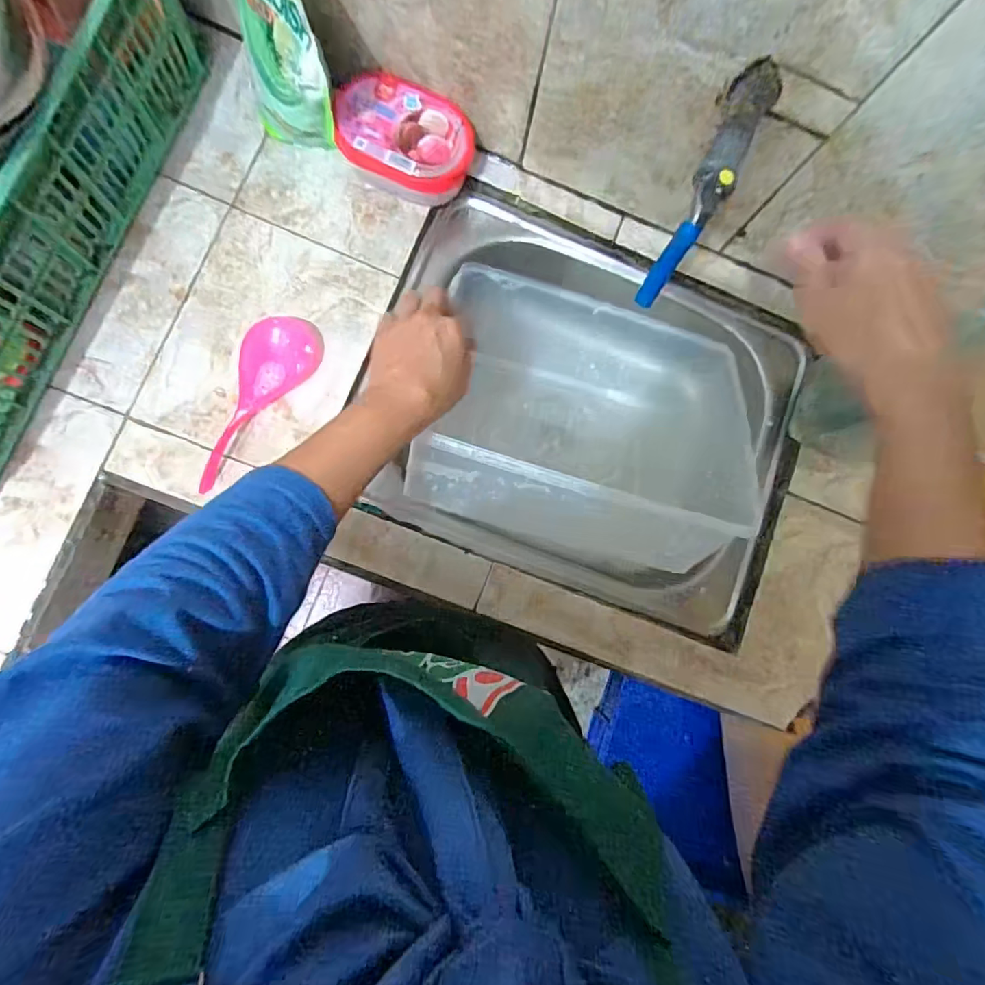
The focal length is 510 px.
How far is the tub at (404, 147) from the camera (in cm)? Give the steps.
Edges: (332, 105), (471, 167)
Physical size ~ 16.5 cm
Size in the image = sqrt((471 - 332)**2 + (167 - 105)**2) = 152 px
Depth = focal length * physical size / size in the image = 510 * 16.5 / 152 = 55.4 cm
